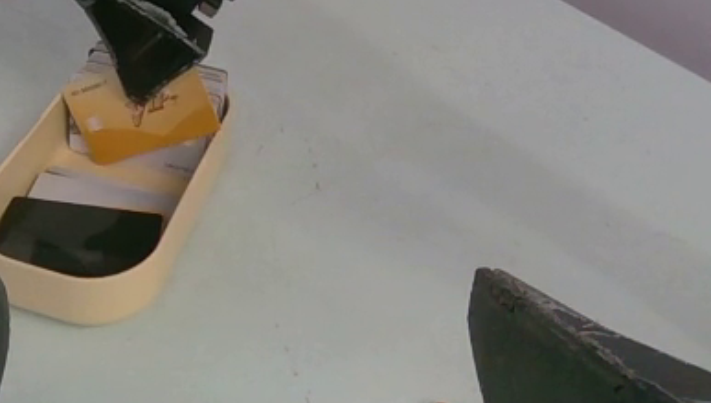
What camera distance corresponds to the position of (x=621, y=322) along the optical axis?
471 millimetres

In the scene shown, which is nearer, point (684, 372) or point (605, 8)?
point (684, 372)

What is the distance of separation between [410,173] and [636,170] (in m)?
0.166

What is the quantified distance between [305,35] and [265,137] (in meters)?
0.137

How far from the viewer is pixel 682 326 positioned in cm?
47.7

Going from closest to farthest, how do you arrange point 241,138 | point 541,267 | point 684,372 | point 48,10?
point 684,372 → point 541,267 → point 241,138 → point 48,10

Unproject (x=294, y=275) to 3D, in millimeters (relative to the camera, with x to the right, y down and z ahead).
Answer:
(-35, 41, 446)

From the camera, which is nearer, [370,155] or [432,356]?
[432,356]

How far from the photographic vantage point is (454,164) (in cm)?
54.6

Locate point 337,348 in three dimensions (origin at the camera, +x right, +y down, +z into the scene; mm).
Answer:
(-11, 77, 415)

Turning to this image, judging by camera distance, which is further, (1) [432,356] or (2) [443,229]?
(2) [443,229]

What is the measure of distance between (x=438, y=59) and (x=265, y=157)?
0.193m

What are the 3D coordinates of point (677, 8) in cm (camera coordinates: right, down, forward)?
(28.3, -17.3, 74.8)

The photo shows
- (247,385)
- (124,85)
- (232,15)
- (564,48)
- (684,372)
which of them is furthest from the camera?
(564,48)

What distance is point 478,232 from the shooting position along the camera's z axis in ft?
1.647

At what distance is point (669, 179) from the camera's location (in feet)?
1.904

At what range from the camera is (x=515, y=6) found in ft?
2.381

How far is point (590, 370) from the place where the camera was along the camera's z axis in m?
0.103

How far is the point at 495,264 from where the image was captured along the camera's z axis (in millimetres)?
485

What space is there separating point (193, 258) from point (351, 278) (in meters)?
0.090

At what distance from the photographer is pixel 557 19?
0.724 meters

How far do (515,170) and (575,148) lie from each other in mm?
60

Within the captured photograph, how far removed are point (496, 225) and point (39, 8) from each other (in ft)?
1.258
